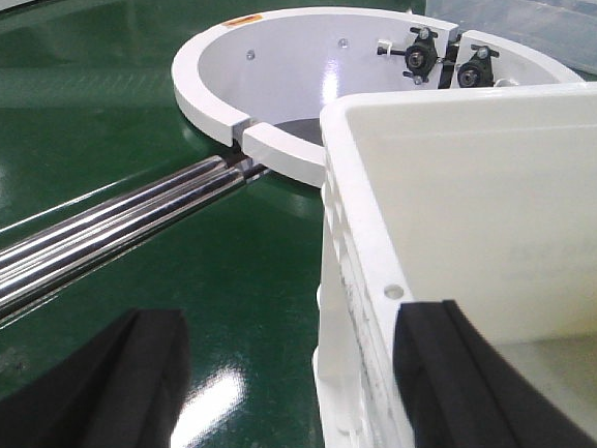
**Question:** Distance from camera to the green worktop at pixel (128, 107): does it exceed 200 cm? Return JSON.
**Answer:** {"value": false}

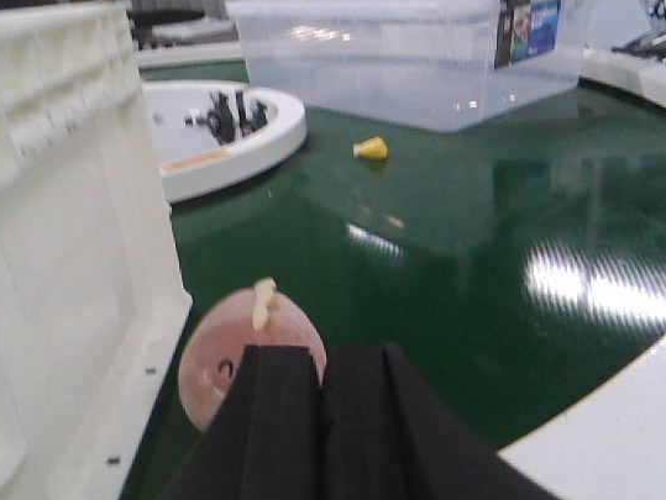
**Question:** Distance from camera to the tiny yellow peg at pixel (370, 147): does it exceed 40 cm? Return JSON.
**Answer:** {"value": true}

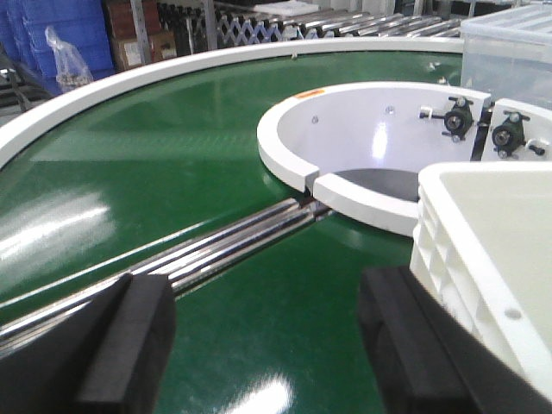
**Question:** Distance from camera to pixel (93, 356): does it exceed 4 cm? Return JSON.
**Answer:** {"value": true}

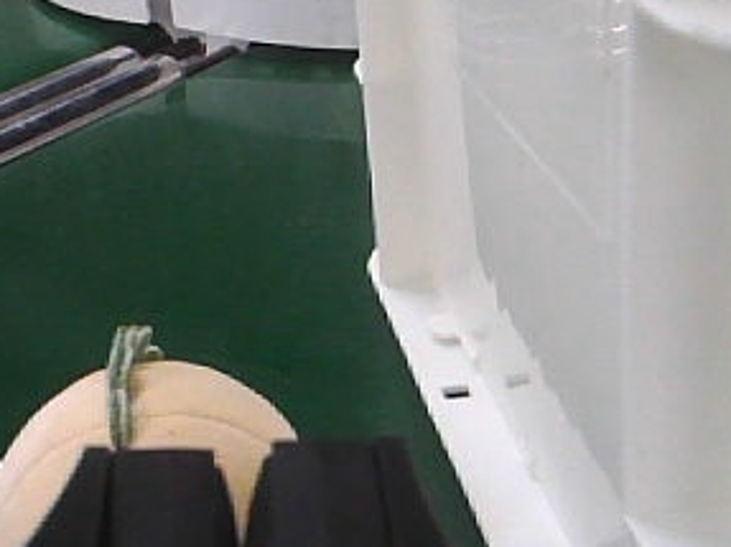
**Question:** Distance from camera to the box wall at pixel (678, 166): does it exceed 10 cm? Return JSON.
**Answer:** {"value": true}

